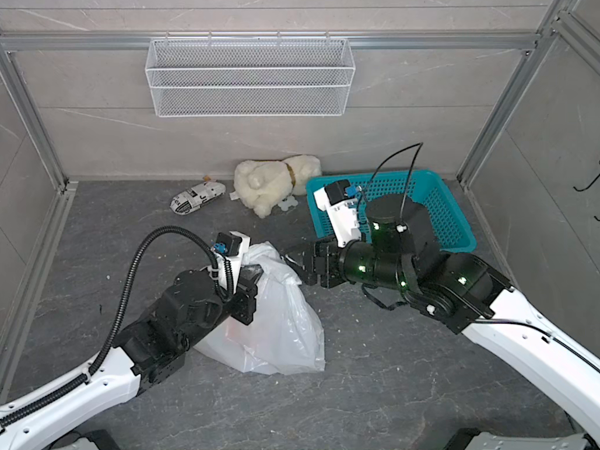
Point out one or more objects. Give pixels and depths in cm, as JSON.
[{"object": "small white toy car", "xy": [188, 200], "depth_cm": 113.0}, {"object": "white wire mesh basket", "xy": [268, 84], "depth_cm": 95.7}, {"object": "white plush bear toy", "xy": [260, 185], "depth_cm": 106.5}]
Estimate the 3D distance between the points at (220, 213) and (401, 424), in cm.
64.1
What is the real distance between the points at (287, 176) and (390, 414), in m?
0.597
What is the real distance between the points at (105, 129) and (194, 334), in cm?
73.4
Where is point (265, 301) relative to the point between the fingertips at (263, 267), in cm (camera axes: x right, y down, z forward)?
0.5, 6.2, 1.8
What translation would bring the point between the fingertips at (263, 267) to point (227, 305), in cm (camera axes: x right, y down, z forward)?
-6.0, 4.6, -9.7
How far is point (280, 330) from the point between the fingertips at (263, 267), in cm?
13.7
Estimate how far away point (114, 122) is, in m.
1.121
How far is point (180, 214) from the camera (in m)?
1.132
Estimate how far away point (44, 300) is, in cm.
99.3
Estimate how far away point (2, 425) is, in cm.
43.3
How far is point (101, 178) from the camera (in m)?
1.262
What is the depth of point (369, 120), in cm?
111.9
